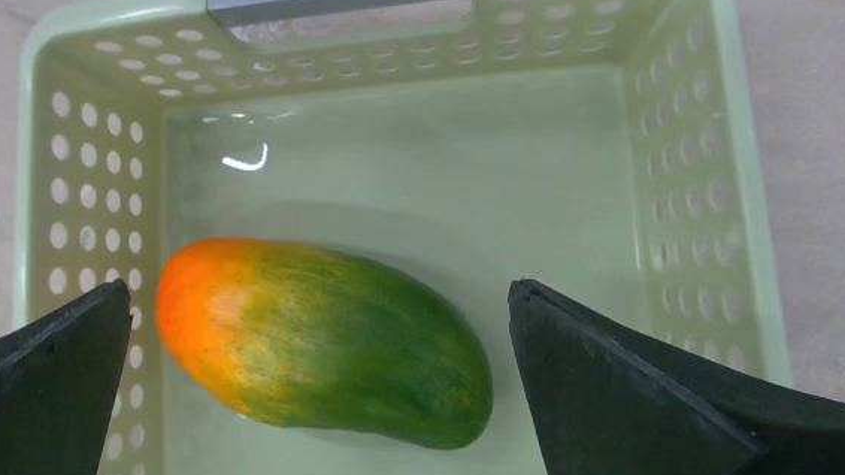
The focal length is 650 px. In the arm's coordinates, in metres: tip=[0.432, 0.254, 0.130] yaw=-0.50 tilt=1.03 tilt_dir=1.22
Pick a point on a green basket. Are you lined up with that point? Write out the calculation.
Green basket: at (506, 144)
Where the gripper would land if lowered straight down: (363, 302)
Gap right in the picture ≈ 0.049 m
Gap up in the picture ≈ 0.061 m
Picture right, in the arm's axes = (cos(yaw), sin(yaw)) = (cos(-0.50), sin(-0.50)) = (0.878, -0.479)
Picture up, in the arm's axes = (-sin(yaw), cos(yaw)) = (0.479, 0.878)
Move = gap right × picture right + gap up × picture up = 0.049 × (0.878, -0.479) + 0.061 × (0.479, 0.878) = (0.072, 0.030) m
Goal = tip + move = (0.432, 0.254) + (0.072, 0.030) = (0.504, 0.284) m
Distance to move = √(0.072² + 0.030²) = 0.078 m
Lined up (within 0.02 m)? 0.078 ≥ 0.02, so no
